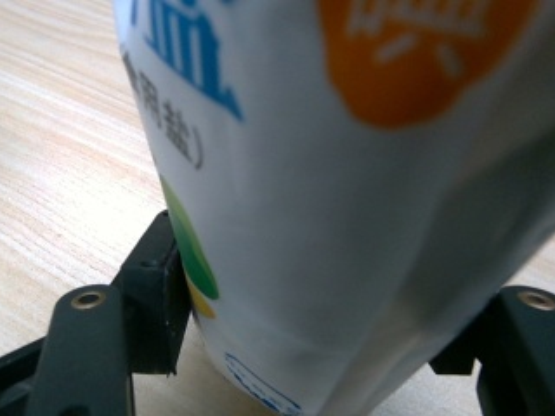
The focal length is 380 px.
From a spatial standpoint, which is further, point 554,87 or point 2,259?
point 2,259

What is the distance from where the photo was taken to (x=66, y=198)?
0.138m

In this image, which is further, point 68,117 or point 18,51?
point 18,51

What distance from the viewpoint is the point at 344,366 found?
67 millimetres

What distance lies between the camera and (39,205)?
5.29 inches

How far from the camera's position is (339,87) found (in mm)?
36

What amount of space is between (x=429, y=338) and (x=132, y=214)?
11.0 centimetres

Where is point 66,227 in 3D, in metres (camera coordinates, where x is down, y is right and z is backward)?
(0.007, -0.075, -0.130)

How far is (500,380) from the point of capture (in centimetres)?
6.9

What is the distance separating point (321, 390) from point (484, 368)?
1.23 inches

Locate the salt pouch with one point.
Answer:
(356, 174)

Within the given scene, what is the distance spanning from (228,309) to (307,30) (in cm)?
4.8

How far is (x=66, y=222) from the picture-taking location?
0.432ft

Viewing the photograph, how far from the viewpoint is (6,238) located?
0.407 ft

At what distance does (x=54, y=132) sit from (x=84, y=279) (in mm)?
77

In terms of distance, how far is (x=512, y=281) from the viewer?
14.7cm

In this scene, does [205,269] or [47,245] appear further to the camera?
[47,245]

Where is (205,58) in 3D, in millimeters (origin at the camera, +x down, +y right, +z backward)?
(-16, -8, -39)
